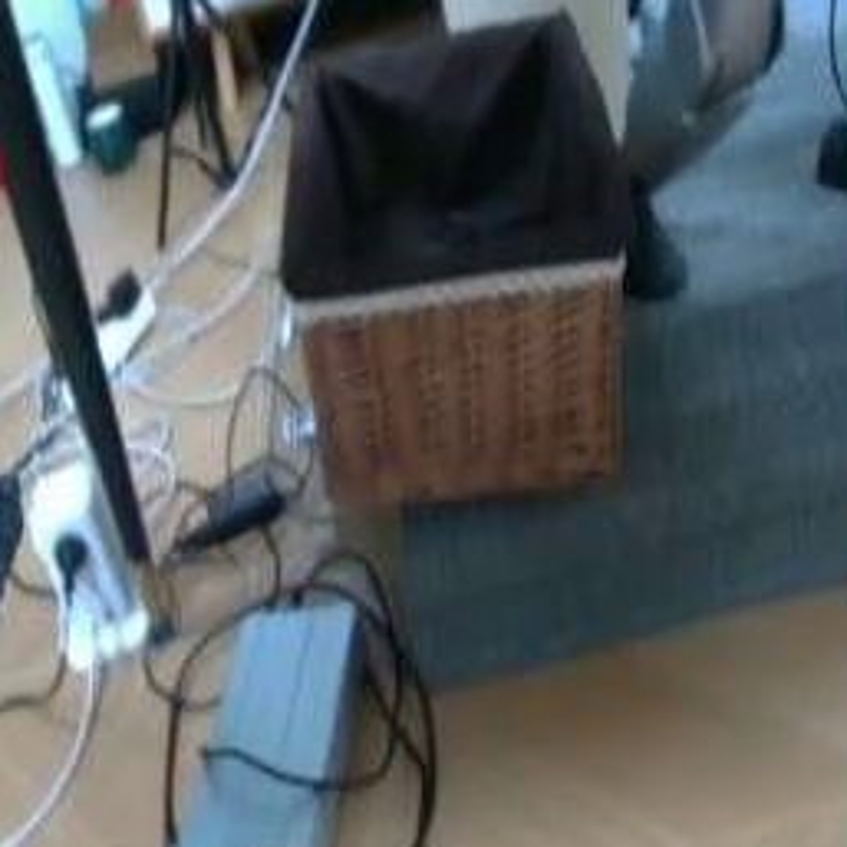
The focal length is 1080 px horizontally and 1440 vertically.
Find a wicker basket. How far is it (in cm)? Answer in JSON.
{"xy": [449, 304], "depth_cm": 101.9}
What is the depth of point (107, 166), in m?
2.559
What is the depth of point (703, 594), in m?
1.087
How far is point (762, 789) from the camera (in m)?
0.955
